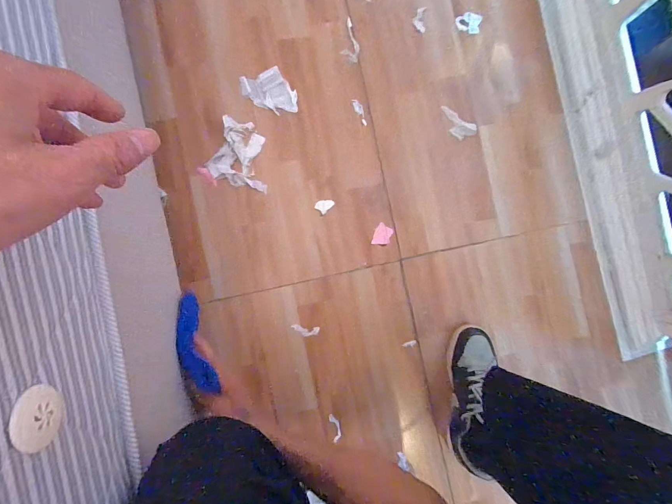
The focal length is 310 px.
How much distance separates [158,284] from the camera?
0.442 metres

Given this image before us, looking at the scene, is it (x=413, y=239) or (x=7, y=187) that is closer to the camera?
(x=7, y=187)

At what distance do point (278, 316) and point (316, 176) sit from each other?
287 millimetres

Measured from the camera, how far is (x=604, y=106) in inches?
24.87

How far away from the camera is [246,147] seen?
609 millimetres

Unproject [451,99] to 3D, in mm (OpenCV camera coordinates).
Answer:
(245, -321, 657)

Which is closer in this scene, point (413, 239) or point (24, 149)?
point (24, 149)

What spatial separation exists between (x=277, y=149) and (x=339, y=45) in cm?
25.0

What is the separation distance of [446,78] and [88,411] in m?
0.775

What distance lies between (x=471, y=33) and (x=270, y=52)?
1.390ft

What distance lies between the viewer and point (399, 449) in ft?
2.008

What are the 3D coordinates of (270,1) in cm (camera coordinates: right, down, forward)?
(-13.0, -49.4, 61.6)

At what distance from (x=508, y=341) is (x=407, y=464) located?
323 mm

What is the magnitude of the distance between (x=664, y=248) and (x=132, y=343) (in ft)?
3.050

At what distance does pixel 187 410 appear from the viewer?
1.325 feet

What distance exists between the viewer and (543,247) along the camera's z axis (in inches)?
26.69

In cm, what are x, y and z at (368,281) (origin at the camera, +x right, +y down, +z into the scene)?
(6.6, 6.0, 62.2)

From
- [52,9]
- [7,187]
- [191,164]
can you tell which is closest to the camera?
[7,187]

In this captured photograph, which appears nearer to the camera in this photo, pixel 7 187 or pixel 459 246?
pixel 7 187

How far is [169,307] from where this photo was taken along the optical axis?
0.448m

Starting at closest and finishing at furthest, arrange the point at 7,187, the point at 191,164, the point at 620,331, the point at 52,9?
1. the point at 7,187
2. the point at 52,9
3. the point at 191,164
4. the point at 620,331

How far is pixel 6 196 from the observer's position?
0.116 meters

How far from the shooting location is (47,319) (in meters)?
0.225
